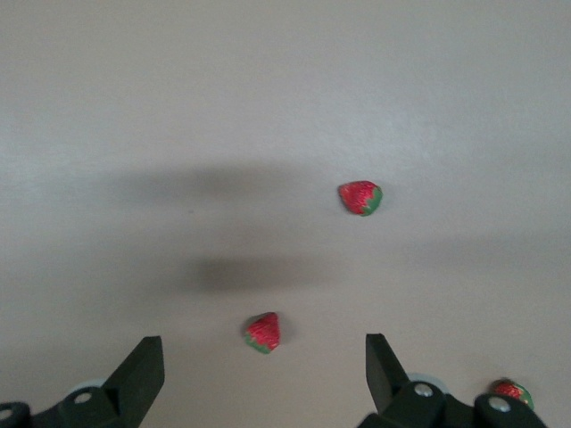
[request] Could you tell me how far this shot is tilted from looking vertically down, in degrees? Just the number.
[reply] 8
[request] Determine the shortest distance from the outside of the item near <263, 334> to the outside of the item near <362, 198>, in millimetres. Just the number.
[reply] 125
